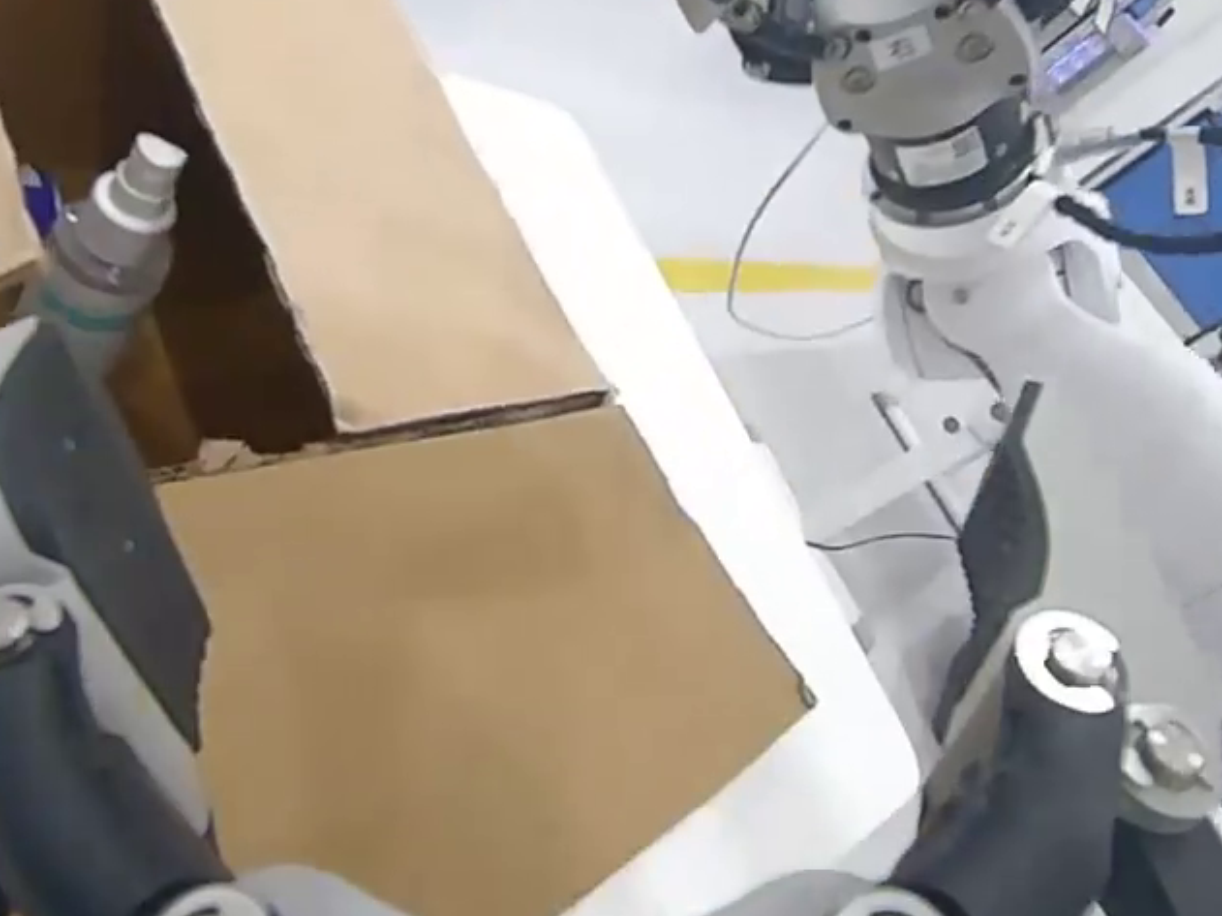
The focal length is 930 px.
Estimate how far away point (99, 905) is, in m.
0.064
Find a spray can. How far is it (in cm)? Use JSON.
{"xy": [107, 254], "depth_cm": 29.1}
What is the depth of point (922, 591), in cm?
200.7
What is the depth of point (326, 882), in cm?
6.3
